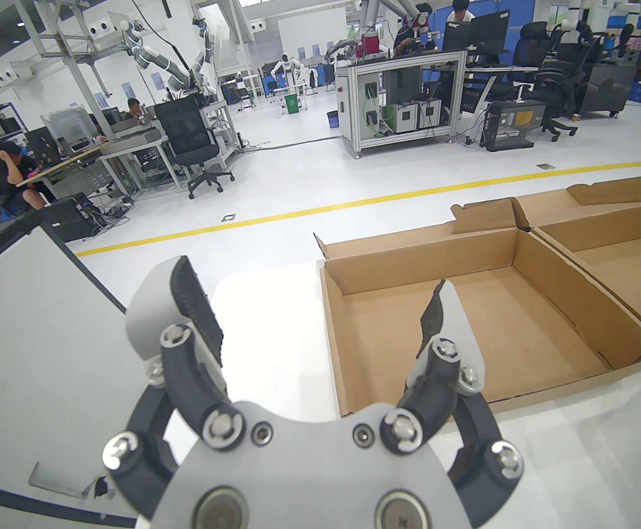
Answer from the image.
What's the z-distance of the spot at pixel x=287, y=139 from the camera? Report lengths in m. A rough figure will do. Answer in JSON.

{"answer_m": 4.0}

What's the z-distance of the spot at pixel x=364, y=274 from the camera? Report lengths in m. A rough figure will do. Answer in JSON.

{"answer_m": 0.4}

What's the z-distance of the spot at pixel x=186, y=94 from the camera? Report lengths in m. A rough figure will do. Answer in JSON.

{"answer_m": 3.0}

What's the z-distance of the spot at pixel x=315, y=173 from the camera? Report lengths in m. A rough figure will do. Answer in JSON.

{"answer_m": 2.7}

What's the z-distance of the spot at pixel x=246, y=126 from the camera? Report lengths in m. A rough figure will do. Answer in JSON.

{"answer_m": 4.9}

What's the z-distance of the spot at pixel x=115, y=219 from the camera? Report lengths in m. A rough figure will do. Answer in JSON.

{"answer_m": 2.8}

The spot at pixel x=315, y=173 and the spot at pixel x=246, y=126: distance? Report lengths in m. A rough figure will do. Answer in JSON.

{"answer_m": 3.2}

Is the spot at pixel x=413, y=519 nearer than 0.03 meters to the camera or not? Answer in JSON.

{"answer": false}

